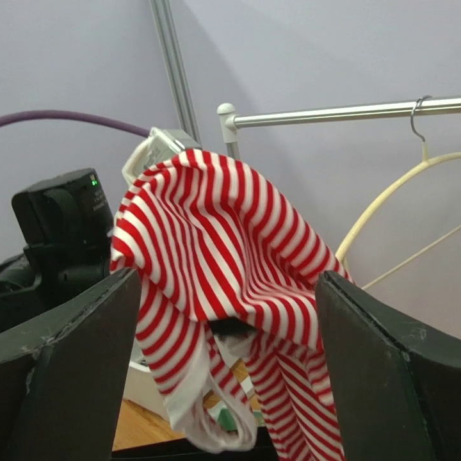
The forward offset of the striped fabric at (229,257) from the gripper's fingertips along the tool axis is 4 centimetres.
